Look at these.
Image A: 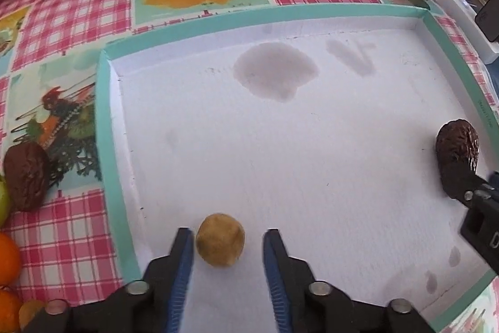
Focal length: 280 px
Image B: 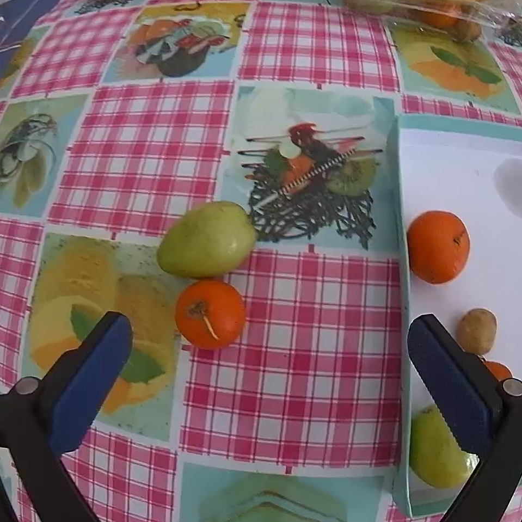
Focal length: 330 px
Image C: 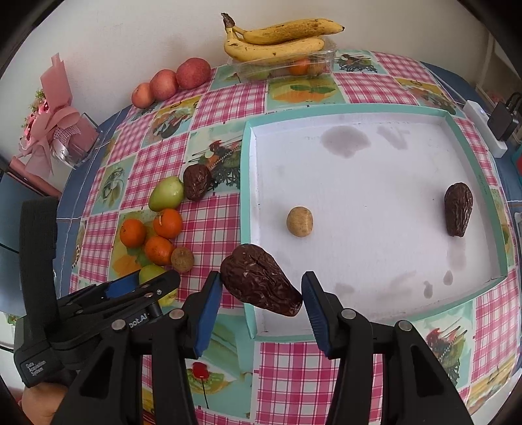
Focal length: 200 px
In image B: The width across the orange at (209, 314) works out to 3.5 centimeters.
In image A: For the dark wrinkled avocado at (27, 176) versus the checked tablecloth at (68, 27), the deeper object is the checked tablecloth.
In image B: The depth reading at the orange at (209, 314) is 14.9 centimeters.
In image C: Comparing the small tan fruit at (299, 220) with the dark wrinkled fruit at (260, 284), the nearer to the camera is the dark wrinkled fruit.
